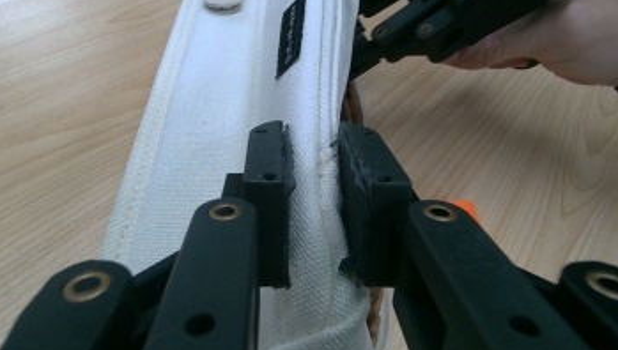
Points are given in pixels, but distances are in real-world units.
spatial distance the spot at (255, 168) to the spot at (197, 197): 9.6 cm
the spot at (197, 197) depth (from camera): 17.4 cm
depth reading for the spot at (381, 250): 8.7 cm
